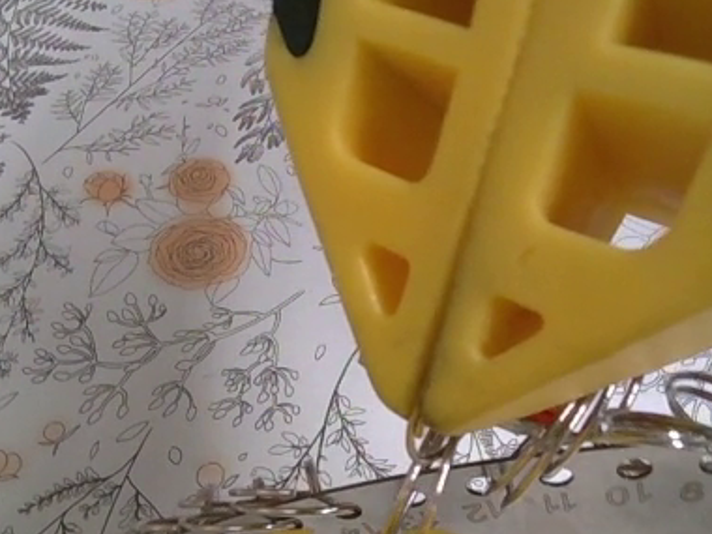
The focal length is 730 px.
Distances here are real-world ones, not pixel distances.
1. What's the straight distance from point (x=85, y=109) over to point (x=486, y=353)?
327 millimetres.
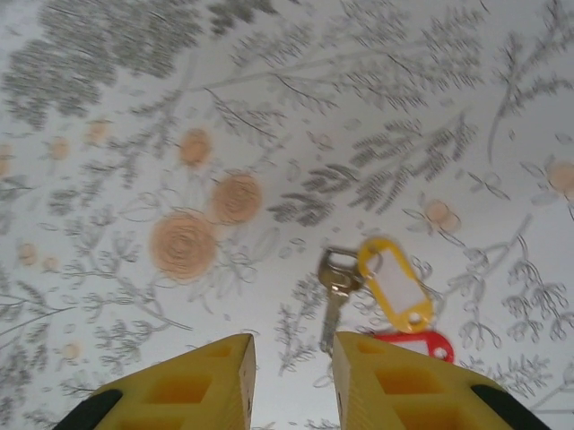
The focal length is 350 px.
2. What's the straight distance from point (x=356, y=279) over to point (x=39, y=335)?
196 millimetres.
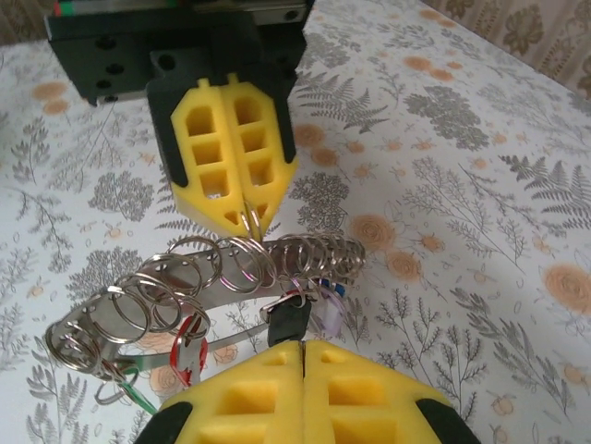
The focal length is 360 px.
3. What's the straight distance from point (x=101, y=368) over to point (x=259, y=403)?
98 millimetres.
